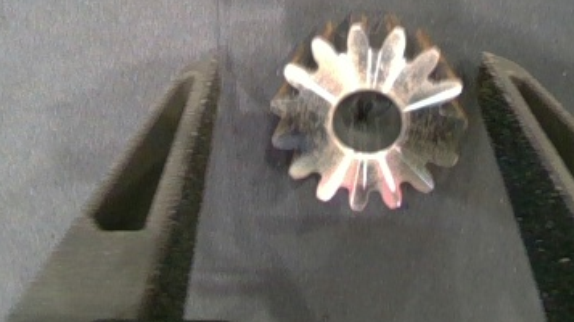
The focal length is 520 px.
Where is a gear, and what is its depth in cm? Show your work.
Location: (373, 123)
Opposite edges: (298, 54), (427, 168)
Span in the image = √((427 - 298)² + (168 - 54)²) = 172 px
True span ≈ 4.0 cm
Depth = focal length · true span / span in the image = 520 · 4.0 / 172 = 12.1 cm
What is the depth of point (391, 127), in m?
0.11
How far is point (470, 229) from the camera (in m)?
0.14
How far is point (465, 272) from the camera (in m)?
0.15
